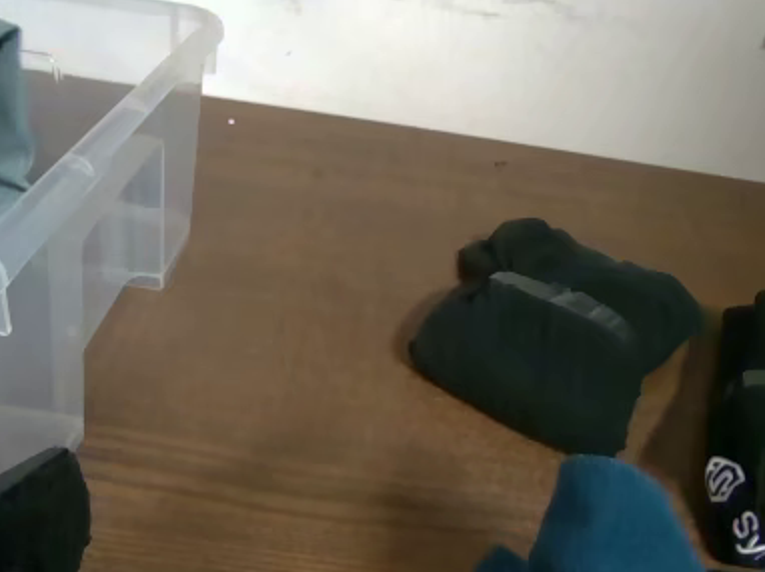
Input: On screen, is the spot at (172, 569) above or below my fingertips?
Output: below
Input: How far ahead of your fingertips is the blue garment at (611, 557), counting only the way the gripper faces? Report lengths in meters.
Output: 0.040 m
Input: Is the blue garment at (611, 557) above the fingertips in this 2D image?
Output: no
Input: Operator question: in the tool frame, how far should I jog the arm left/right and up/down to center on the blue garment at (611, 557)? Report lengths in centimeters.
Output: 5.2 cm right; 6.2 cm down
